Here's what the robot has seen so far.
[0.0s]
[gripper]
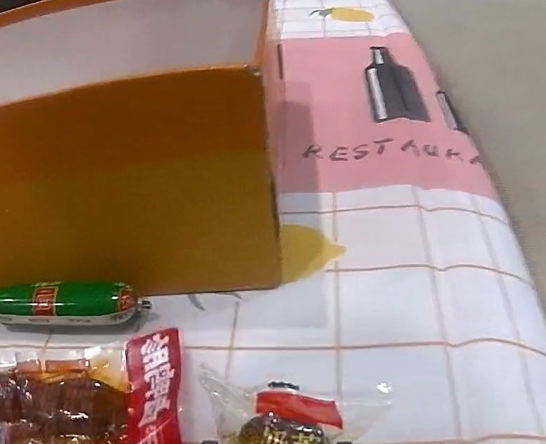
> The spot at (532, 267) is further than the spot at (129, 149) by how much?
about 6.5 cm
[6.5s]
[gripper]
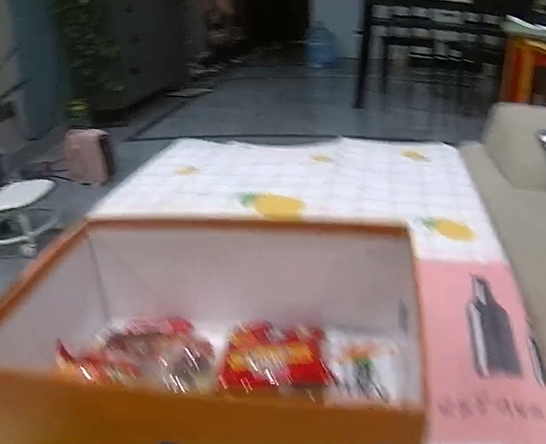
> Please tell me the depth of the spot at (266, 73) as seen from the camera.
about 450.4 cm
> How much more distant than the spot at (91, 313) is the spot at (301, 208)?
about 26.7 cm
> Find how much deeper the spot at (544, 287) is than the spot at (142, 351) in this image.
about 16.8 cm
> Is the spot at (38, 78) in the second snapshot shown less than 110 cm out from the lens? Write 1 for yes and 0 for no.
0
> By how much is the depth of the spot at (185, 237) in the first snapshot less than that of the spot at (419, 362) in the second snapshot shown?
4.1 cm
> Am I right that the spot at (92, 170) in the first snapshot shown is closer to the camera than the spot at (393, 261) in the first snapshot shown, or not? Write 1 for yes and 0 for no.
1
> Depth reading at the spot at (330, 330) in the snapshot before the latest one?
about 23.2 cm
